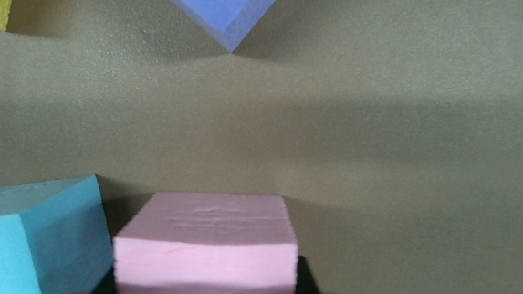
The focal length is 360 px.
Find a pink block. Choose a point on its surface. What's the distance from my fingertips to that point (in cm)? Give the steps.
Where the fingertips would meet: at (211, 282), depth ≈ 16.4 cm
Pink block: at (205, 261), depth ≈ 12.0 cm
Ahead = object depth - fingertip depth = 12.0 - 16.4 = -4.4 cm
Right of the fingertips ≈ 0.1 cm
Down from the fingertips ≈ -2.4 cm
Distance = sqrt(ahead^2 + right^2 + down^2) = sqrt((-4.4)^2 + 0.1^2 + (-2.4)^2) = 5.0 cm
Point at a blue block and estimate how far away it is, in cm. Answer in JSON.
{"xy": [25, 247], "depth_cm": 12.4}
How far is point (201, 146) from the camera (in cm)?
17.6
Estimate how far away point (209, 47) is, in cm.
16.8
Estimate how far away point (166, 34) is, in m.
0.17
